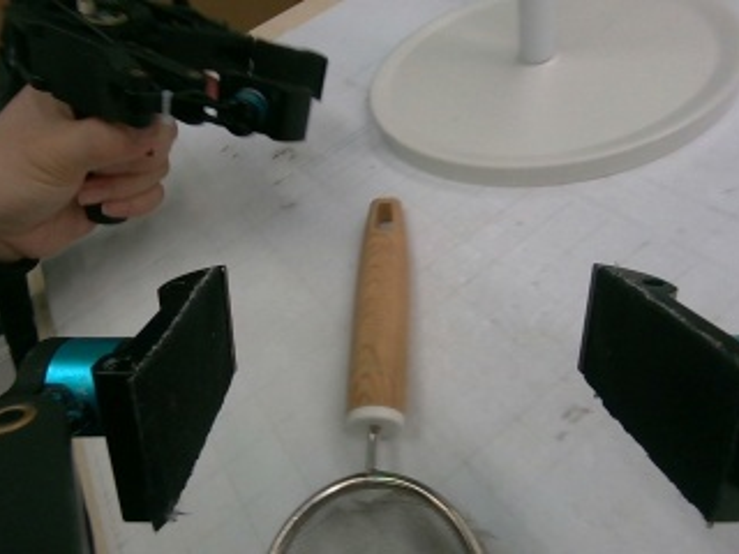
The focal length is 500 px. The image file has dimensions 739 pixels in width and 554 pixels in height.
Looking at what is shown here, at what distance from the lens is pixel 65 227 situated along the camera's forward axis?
10.66 inches

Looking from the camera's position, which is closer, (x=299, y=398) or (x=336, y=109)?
(x=299, y=398)

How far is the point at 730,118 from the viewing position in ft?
0.804

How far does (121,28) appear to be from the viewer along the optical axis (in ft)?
0.723

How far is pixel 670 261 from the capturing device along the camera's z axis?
0.203 meters

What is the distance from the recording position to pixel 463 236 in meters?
0.240

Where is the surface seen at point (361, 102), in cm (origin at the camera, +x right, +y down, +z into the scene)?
(-0.6, -12.0, 34.6)

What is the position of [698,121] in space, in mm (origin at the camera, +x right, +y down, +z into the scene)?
(153, -73, 237)

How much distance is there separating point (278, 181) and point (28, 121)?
132 millimetres

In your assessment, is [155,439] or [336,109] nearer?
[155,439]

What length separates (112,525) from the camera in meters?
0.191

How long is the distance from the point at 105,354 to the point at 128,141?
0.649 ft

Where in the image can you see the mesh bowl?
[375,520]

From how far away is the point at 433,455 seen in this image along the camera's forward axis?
6.96 inches

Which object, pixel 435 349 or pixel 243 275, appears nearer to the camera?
pixel 435 349

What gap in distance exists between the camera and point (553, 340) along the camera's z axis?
194 millimetres

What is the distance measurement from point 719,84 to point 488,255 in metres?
0.143

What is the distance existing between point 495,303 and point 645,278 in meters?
0.117
